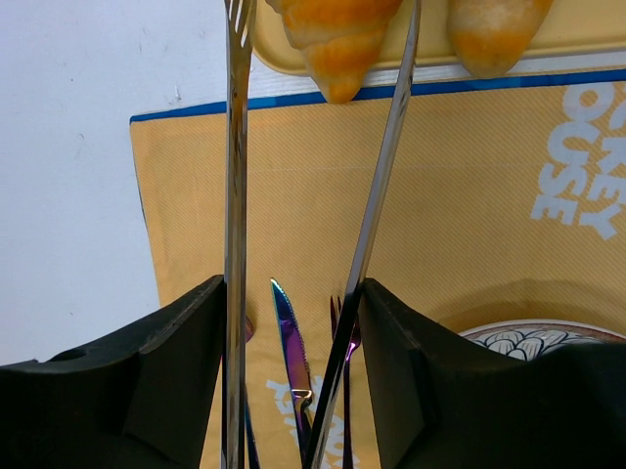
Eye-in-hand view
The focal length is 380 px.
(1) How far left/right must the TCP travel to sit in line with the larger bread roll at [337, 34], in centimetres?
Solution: Right: 2.0 cm.
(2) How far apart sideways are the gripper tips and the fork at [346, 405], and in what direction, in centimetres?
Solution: Right: 3.8 cm.
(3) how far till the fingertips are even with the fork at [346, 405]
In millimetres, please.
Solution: Approx. 16 mm.
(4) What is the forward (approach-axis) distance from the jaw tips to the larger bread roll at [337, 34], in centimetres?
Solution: Approx. 12.4 cm.
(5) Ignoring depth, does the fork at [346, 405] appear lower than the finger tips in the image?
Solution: Yes.
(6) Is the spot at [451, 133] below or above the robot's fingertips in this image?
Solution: Above.
